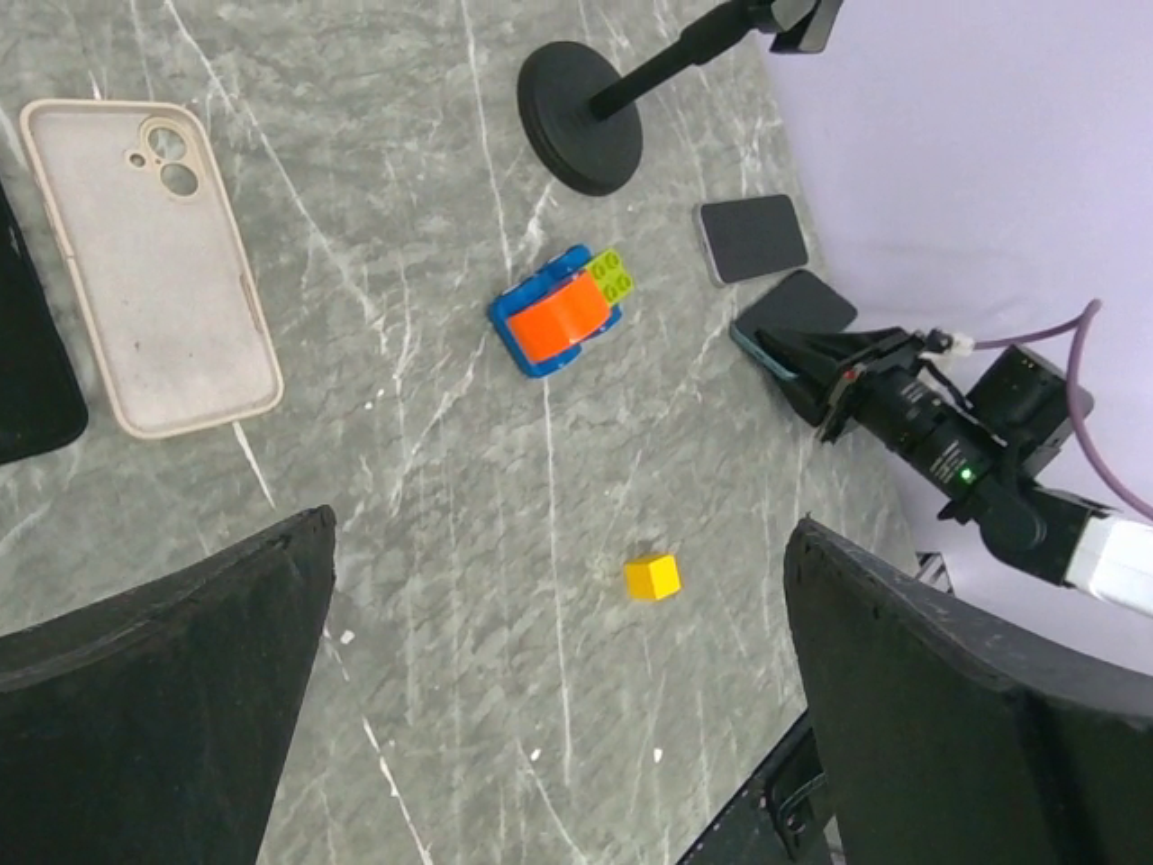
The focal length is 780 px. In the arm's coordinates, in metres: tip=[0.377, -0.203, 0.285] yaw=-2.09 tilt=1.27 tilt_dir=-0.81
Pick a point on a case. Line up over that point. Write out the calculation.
Case: pixel (148, 235)
Spot straight below the gripper: (172, 592)
Gap right in the picture ~ -0.035 m
Gap up in the picture ~ 0.158 m
Picture right, in the arm's axes = (cos(yaw), sin(yaw)) = (cos(-2.09), sin(-2.09)) = (-0.496, -0.868)
Picture up, in the arm's axes = (-sin(yaw), cos(yaw)) = (0.868, -0.496)
Move = gap right * picture right + gap up * picture up = -0.035 * (-0.496, -0.868) + 0.158 * (0.868, -0.496) = (0.155, -0.048) m
Target = tip + move = (0.377, -0.203) + (0.155, -0.048) = (0.532, -0.251) m
Length of the move = sqrt(0.155**2 + (-0.048)**2) = 0.162 m
Lined up already (within 0.02 m)? 0.162 >= 0.02, so no
